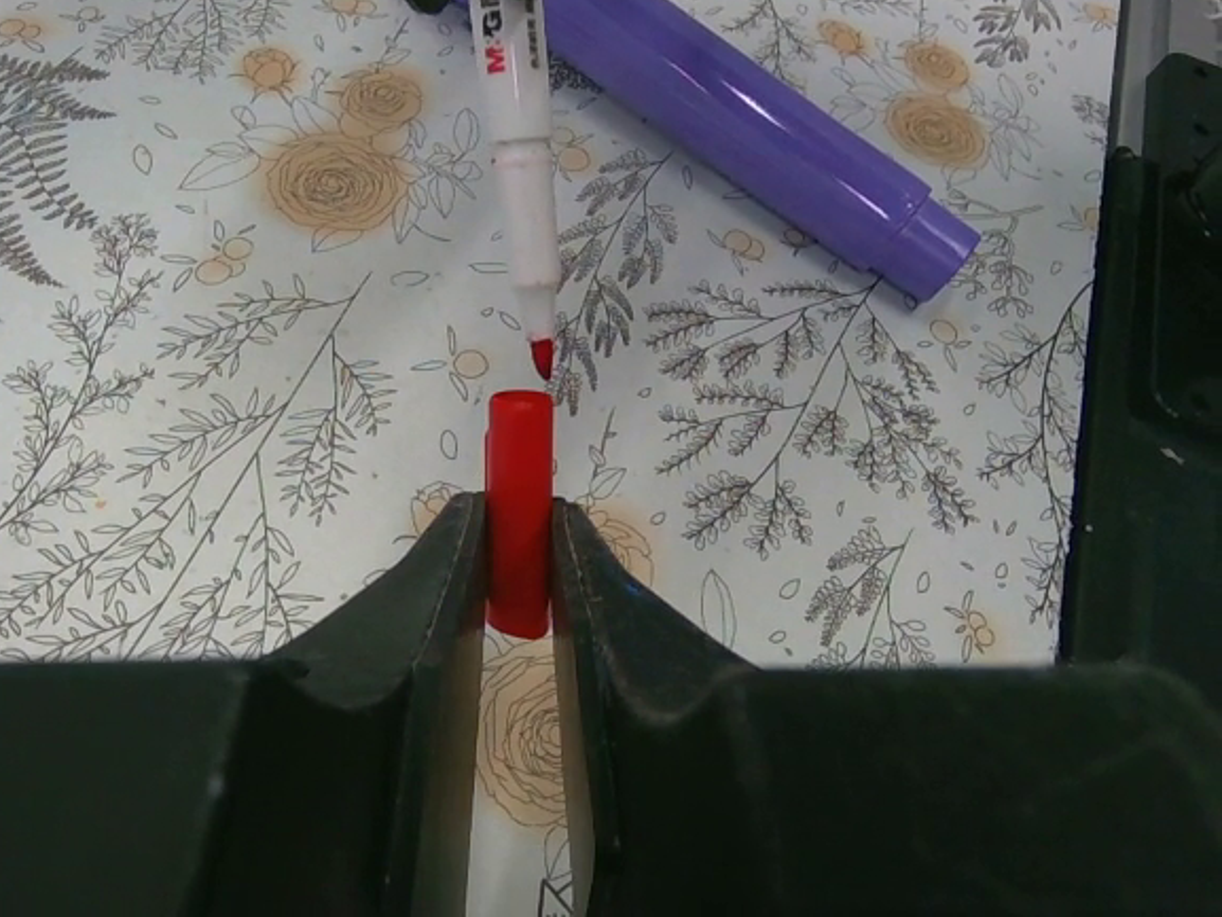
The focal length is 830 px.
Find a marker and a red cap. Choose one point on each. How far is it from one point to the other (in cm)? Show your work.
Marker: pixel (509, 26), depth ≈ 11.1 cm
Red cap: pixel (517, 441), depth ≈ 13.5 cm
Offset in the image plane ≈ 5.6 cm
Depth offset = 13.5 - 11.1 = 2.4 cm
Distance = sqrt(offset in the image plane^2 + depth offset^2) = sqrt(5.6^2 + 2.4^2) = 6.1 cm
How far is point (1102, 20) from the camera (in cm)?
36.3
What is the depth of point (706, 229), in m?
0.27
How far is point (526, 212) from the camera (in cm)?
12.1
